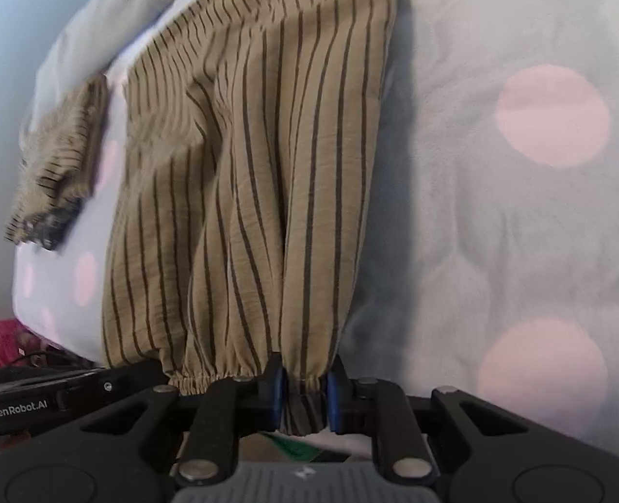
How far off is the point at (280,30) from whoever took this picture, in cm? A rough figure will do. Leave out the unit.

19

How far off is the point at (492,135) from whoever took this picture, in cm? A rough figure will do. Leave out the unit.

17

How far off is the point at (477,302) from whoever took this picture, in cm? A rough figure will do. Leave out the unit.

17

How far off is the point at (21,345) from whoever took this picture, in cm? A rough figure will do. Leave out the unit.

101

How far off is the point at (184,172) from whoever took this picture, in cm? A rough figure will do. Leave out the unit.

24

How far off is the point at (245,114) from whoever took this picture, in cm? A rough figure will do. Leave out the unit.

20

